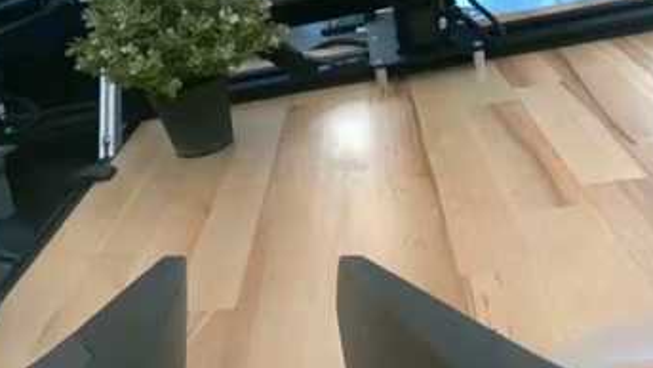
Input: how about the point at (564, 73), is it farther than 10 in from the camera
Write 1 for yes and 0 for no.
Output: 1
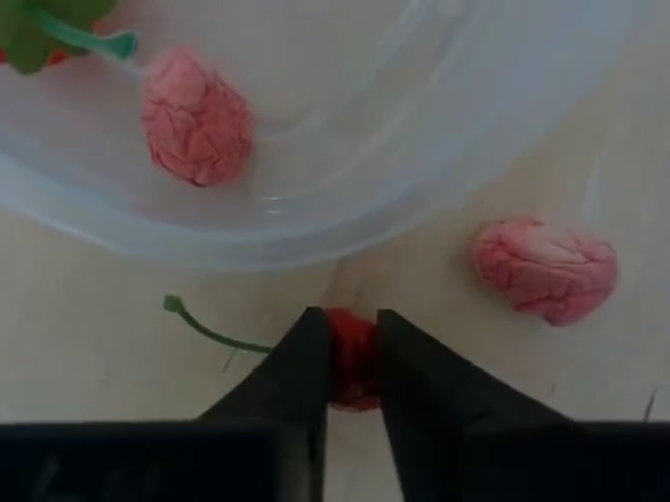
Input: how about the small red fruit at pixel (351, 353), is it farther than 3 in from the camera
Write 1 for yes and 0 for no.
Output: 1
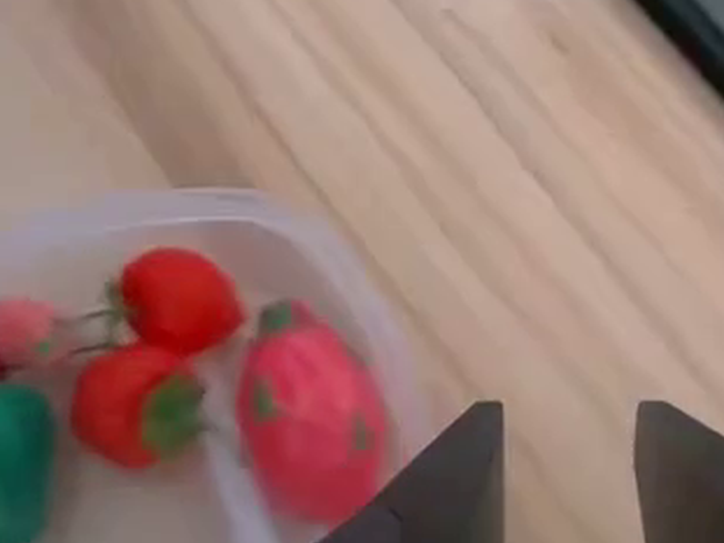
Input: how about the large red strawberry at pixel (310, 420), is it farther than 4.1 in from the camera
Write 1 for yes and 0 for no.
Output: 1
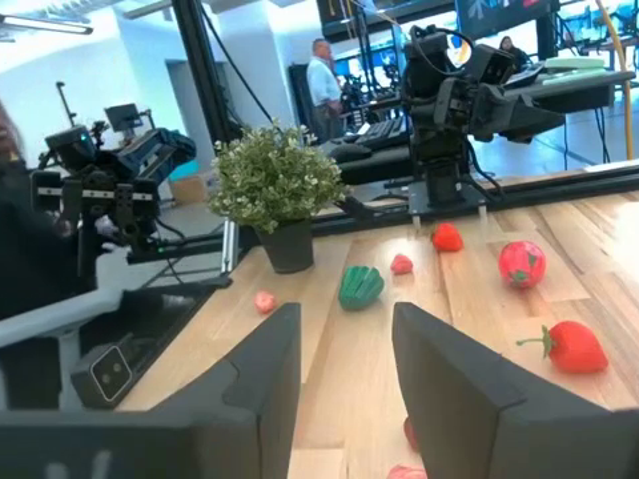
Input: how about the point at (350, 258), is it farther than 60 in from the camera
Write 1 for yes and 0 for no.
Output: 0
